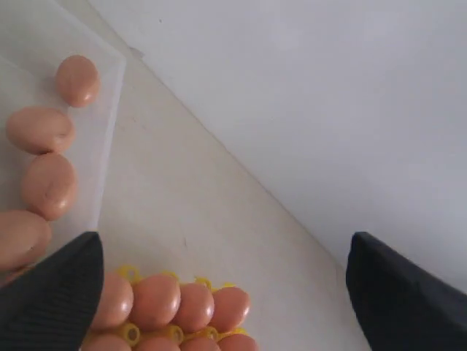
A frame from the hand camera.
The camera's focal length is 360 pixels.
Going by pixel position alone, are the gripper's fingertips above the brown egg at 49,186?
no
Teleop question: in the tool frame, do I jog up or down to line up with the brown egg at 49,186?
down
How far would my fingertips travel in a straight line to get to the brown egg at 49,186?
23.1 centimetres
